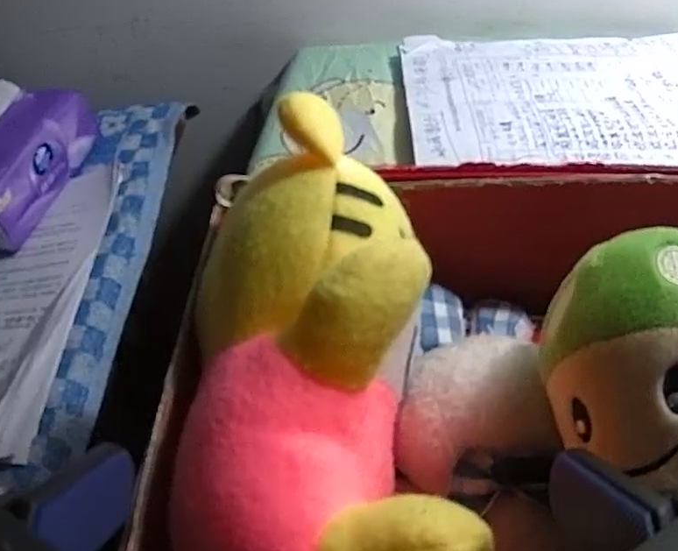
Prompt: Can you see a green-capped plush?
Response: yes

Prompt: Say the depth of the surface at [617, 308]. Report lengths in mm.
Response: 172 mm

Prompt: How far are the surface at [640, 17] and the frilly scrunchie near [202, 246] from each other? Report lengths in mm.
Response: no frilly scrunchie visible

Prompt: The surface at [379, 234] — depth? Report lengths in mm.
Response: 203 mm

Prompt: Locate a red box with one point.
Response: [555, 216]

